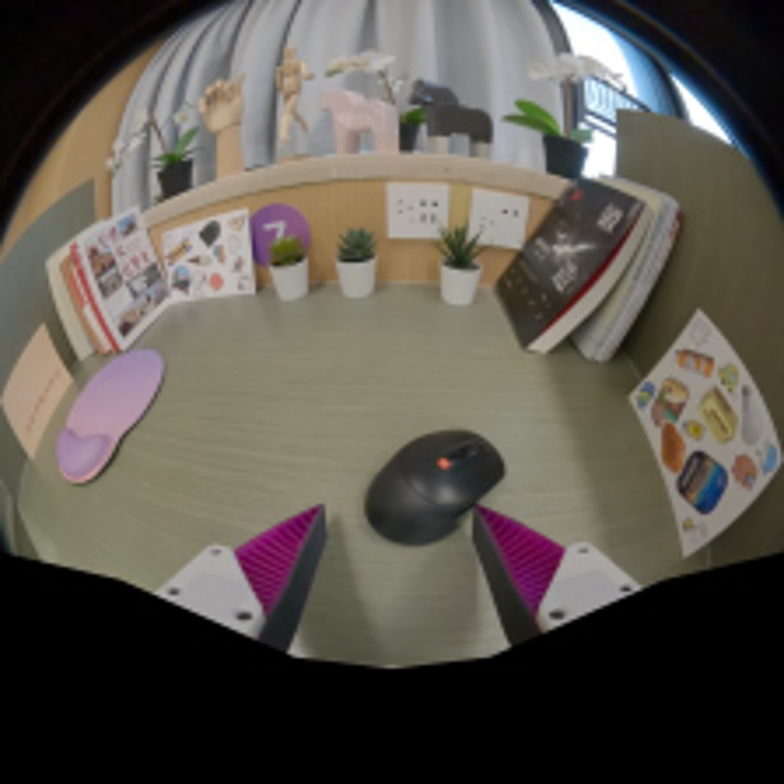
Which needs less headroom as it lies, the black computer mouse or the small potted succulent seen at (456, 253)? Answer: black computer mouse
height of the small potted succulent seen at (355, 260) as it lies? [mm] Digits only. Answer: 97
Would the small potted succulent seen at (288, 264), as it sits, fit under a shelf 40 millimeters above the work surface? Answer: No
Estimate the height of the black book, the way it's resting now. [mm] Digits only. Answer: 205
